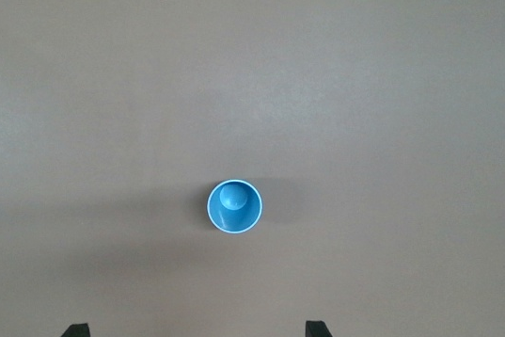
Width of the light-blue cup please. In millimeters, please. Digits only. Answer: 87
